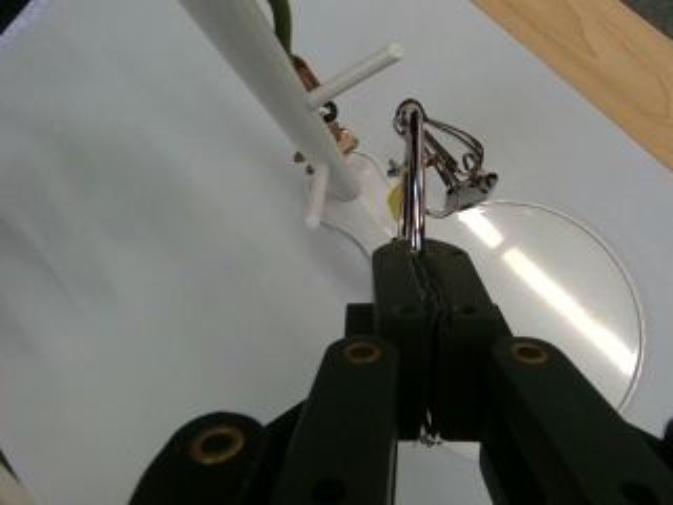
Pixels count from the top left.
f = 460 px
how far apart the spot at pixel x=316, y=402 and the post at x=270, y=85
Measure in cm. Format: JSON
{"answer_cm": 14.7}
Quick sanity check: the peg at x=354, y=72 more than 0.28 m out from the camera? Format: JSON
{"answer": false}
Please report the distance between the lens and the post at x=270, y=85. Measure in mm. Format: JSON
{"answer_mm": 179}
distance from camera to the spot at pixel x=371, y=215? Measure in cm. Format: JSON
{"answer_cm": 32.1}
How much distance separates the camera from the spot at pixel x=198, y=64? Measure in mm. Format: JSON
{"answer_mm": 390}
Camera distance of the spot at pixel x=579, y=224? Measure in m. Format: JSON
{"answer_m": 0.286}
